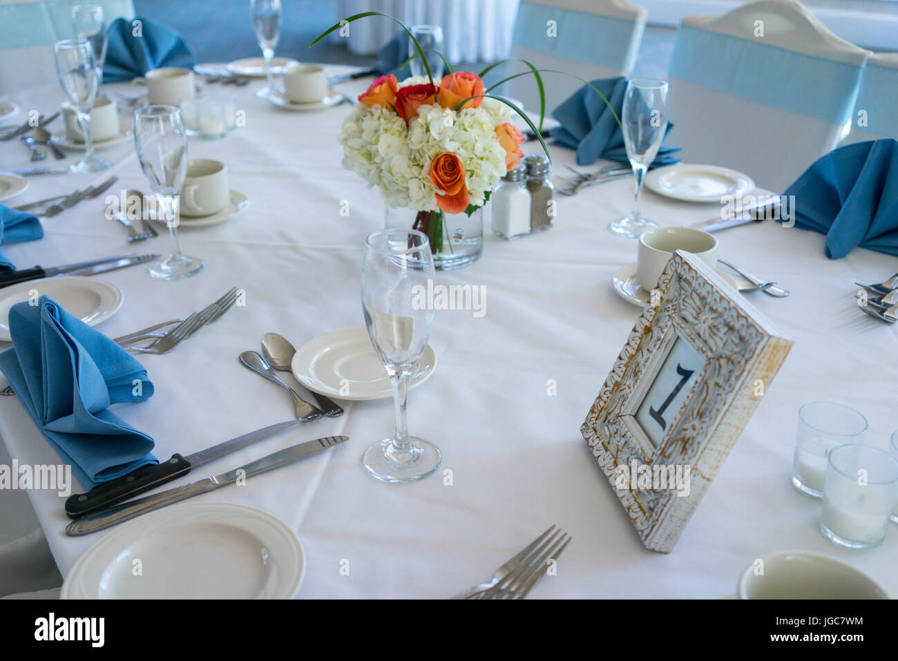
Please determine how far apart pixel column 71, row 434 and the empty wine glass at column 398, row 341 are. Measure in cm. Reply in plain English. It comes to 28.2 cm.
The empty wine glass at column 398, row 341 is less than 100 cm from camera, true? yes
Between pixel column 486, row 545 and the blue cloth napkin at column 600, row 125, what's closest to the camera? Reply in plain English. It looks like pixel column 486, row 545 is nearer.
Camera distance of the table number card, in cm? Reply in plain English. Looks like 78.6 cm.
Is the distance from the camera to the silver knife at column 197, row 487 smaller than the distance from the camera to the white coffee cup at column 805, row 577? no
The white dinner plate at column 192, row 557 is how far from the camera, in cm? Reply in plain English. Somewhere near 76.7 cm.
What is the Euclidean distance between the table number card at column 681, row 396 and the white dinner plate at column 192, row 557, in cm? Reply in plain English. About 36.3 cm.
